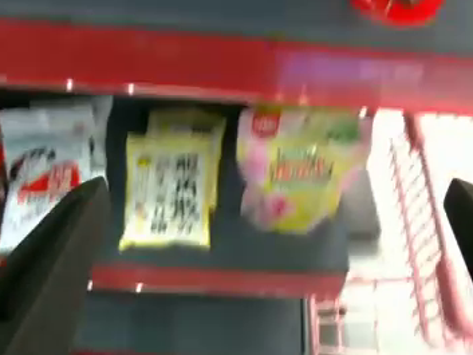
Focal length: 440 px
To pick up the yellow packet at (x=166, y=215), how wide is it across? I need it in cm. A rough figure will do. Don't use digits. Twelve centimetres.
depth of the yellow packet at (x=166, y=215)
I need it in cm. A rough figure will do. Don't use digits. Sixty-five centimetres.
